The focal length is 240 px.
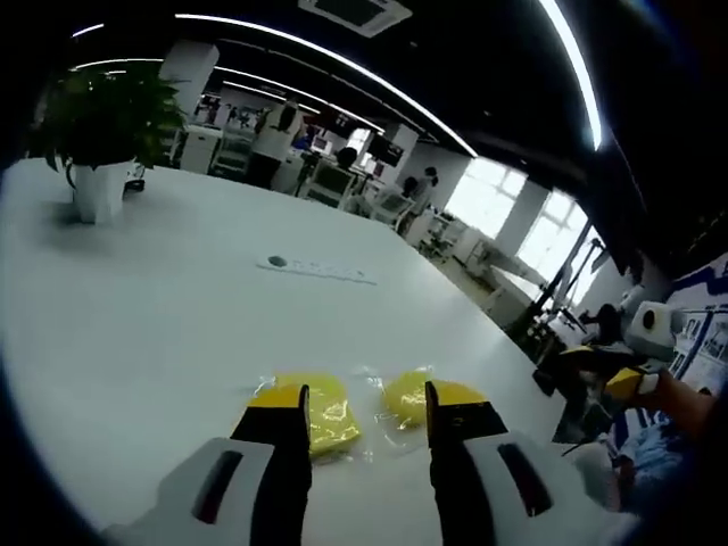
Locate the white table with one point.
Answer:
[137, 330]

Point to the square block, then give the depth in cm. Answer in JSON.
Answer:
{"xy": [325, 412], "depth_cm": 20.9}

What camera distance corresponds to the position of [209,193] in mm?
626

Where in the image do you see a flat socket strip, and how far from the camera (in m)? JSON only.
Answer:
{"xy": [313, 269], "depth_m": 0.532}

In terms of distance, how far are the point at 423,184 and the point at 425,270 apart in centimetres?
289.6

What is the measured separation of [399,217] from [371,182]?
93.6 cm

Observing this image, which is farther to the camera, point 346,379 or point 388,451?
point 346,379

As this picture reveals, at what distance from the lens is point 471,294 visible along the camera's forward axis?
377.5 cm

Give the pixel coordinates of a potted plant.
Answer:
(102, 125)

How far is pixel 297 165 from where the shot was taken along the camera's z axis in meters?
2.813

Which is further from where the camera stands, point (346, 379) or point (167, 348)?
point (346, 379)

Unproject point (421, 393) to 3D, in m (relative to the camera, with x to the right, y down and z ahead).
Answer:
(0.071, 0.160, 0.289)

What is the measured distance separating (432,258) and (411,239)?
618 mm

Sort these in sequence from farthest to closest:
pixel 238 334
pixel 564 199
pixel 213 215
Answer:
pixel 564 199 → pixel 213 215 → pixel 238 334

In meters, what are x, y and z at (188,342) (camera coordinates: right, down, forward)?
(-0.221, 0.086, 0.226)

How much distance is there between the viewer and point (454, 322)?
2.045 ft

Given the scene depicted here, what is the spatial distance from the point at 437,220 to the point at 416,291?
429.3cm

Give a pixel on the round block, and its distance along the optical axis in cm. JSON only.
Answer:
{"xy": [404, 395], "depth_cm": 28.2}

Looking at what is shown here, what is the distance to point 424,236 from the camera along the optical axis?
15.033 ft

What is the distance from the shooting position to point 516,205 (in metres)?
4.343

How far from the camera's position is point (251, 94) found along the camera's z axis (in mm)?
4414

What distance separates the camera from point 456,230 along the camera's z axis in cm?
466.5
